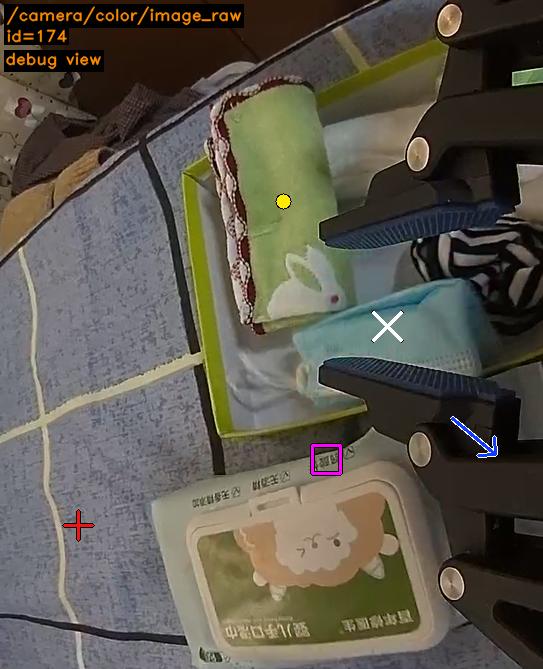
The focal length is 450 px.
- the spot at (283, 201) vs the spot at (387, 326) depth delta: 3 cm
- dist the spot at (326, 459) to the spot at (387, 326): 5 cm
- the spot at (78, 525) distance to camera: 28 cm
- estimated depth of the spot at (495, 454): 7 cm
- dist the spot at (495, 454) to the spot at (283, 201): 15 cm
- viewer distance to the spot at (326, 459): 14 cm
